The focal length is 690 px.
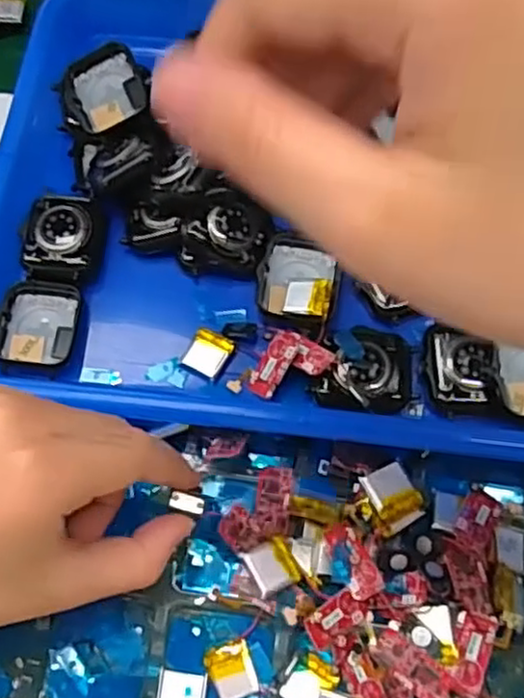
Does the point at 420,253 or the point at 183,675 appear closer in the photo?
the point at 420,253

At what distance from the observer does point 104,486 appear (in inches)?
8.36

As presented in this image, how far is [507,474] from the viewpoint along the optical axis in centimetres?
30.4

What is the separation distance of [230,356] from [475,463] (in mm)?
116

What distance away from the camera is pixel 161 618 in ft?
0.902

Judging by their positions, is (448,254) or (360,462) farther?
(360,462)

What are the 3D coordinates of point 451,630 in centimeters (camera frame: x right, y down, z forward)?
(7.1, 10.6, 26.7)

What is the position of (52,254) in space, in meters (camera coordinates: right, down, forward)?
(-0.096, -0.043, 0.310)

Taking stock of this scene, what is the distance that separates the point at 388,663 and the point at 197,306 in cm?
16.9

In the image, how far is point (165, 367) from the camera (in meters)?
0.309

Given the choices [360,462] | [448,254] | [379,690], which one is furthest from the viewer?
[360,462]

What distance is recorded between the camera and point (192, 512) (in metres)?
0.255

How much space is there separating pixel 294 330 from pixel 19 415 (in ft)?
0.468

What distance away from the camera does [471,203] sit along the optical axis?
0.389 ft

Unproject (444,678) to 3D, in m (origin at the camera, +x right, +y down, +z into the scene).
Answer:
(0.065, 0.120, 0.257)

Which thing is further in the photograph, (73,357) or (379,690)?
(73,357)

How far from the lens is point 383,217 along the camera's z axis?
0.409 feet

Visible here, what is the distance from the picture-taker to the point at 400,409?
30.3cm

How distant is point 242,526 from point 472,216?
0.181 m

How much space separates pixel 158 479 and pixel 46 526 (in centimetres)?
4.6

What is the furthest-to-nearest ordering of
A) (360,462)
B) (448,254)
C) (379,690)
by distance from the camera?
(360,462) > (379,690) > (448,254)

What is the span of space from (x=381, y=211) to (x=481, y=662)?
20.8 centimetres

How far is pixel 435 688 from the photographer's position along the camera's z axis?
256 mm
